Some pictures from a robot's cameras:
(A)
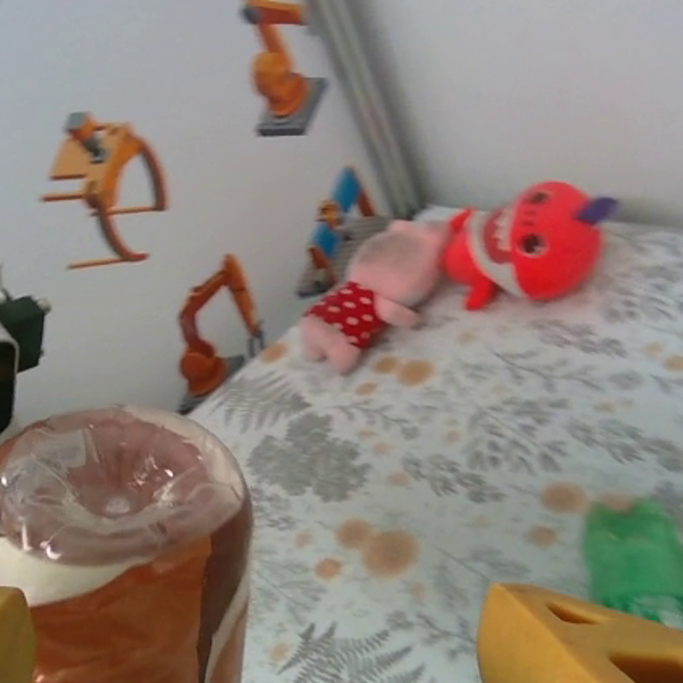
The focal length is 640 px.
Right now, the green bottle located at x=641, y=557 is 14.8in from the gripper tips.
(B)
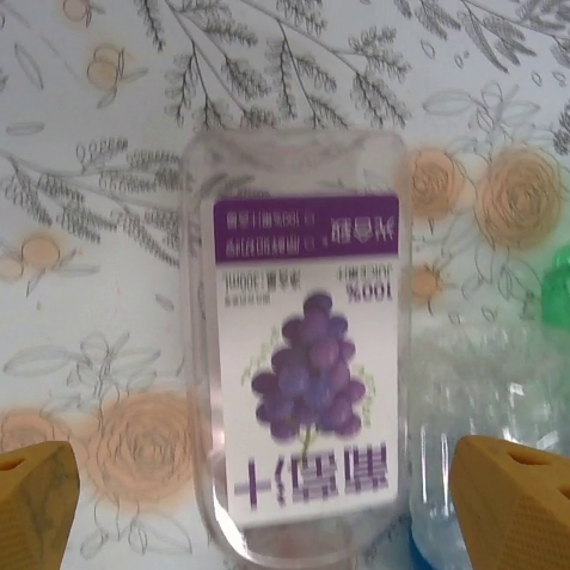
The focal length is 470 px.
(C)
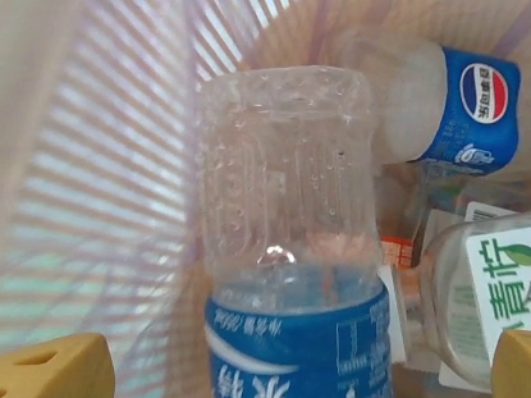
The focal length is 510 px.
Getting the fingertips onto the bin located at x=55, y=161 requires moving 2.1in left, 1.1in up and 1.1in forward.
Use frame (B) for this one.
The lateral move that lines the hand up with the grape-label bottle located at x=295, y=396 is 0.4in right.
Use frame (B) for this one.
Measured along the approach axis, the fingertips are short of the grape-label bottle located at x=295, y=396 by 1.5in.
